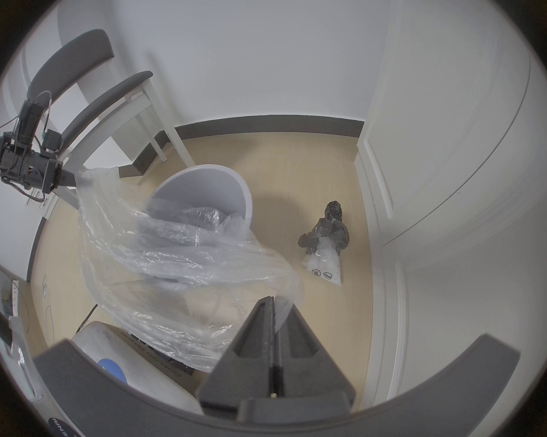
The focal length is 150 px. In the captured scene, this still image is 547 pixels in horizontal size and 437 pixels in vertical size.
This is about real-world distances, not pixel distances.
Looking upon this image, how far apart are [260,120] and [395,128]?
595mm

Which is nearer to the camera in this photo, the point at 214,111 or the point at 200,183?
the point at 200,183

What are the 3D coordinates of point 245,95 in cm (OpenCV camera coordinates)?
(-12.3, -54.7, 55.8)

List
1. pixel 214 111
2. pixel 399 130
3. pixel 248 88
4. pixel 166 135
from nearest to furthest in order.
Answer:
pixel 399 130 → pixel 248 88 → pixel 214 111 → pixel 166 135

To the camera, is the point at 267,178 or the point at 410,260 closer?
the point at 410,260

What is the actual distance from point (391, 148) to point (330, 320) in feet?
1.459

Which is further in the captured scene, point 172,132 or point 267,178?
point 267,178

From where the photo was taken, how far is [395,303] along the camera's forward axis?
0.744ft

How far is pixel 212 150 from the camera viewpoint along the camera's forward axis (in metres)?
0.688

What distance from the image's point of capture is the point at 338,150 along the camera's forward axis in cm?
61.6

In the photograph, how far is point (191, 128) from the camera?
71.6cm

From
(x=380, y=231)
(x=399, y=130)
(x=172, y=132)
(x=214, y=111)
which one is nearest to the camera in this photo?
(x=399, y=130)

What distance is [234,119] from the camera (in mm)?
665

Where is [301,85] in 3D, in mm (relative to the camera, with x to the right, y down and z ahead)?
(113, -544, 495)

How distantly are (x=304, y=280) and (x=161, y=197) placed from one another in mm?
392

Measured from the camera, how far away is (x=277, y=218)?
478 mm

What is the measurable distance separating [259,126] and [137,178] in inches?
28.99

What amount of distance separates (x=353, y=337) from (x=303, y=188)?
18.90 inches

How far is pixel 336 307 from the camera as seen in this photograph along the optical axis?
1.115 feet

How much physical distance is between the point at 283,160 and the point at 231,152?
0.250m

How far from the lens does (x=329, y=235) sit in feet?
0.988

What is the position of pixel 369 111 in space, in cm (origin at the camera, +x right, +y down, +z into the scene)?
(30.3, -33.8, 37.0)

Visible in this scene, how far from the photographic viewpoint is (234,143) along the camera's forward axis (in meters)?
0.697
